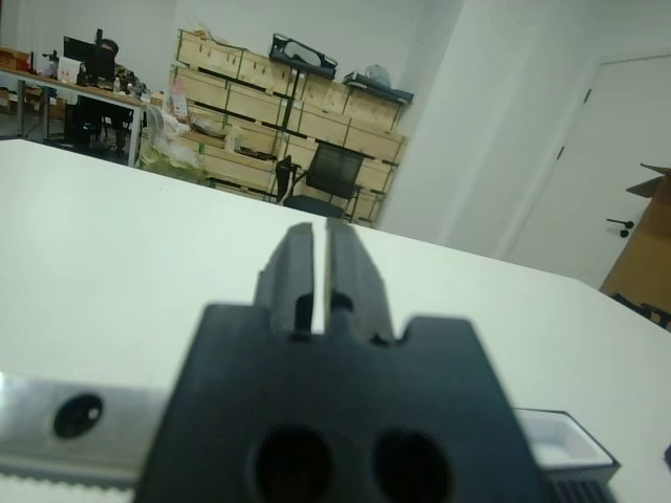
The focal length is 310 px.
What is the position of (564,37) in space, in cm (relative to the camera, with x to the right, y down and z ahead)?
(188.4, -164.5, 228.7)

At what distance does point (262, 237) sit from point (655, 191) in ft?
7.266

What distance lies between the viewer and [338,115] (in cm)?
248.9

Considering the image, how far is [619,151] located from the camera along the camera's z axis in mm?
2008

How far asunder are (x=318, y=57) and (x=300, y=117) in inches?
17.10

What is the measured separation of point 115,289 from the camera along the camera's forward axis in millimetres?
258

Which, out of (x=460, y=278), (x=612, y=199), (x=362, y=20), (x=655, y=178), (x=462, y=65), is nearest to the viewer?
(x=460, y=278)

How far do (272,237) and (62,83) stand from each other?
299.0 centimetres

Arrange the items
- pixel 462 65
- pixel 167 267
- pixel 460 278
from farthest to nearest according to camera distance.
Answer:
pixel 462 65
pixel 460 278
pixel 167 267

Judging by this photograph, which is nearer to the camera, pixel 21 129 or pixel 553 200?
pixel 553 200

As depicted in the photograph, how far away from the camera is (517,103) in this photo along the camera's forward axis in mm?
2416

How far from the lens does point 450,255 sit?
0.696m

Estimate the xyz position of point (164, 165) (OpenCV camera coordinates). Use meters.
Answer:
(-1.040, -0.599, 2.104)

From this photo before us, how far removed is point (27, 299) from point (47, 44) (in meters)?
4.128

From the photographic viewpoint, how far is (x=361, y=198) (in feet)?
8.967

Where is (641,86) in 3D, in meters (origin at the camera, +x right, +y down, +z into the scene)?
(2.141, -1.102, 1.942)

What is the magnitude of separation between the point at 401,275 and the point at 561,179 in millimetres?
2670

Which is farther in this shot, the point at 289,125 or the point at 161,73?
the point at 161,73

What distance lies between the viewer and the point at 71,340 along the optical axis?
0.197m

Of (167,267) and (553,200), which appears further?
(553,200)

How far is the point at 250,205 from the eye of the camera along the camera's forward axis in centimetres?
61.9

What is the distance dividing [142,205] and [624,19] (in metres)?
3.444

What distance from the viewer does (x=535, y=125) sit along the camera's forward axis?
2476 millimetres
